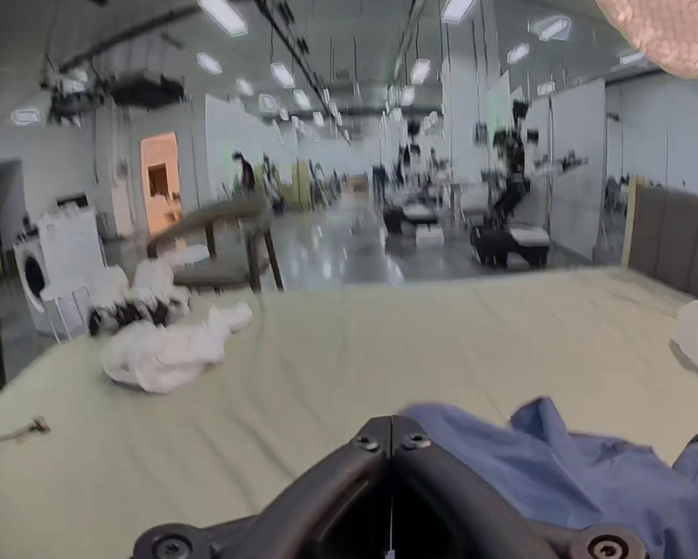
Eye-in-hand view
- What's the z-distance of the spot at pixel (479,21) from the camera?
- The camera sees the spot at pixel (479,21) at a depth of 4.45 metres.
- What's the z-distance of the spot at pixel (128,415) from the camera?
- The camera sees the spot at pixel (128,415) at a depth of 0.44 metres.
- What's the z-distance of the spot at pixel (140,182) from the camera?
- The camera sees the spot at pixel (140,182) at a depth of 6.15 metres.
- What's the z-distance of the spot at pixel (593,187) from the camera?
- The camera sees the spot at pixel (593,187) at a depth of 2.20 metres.
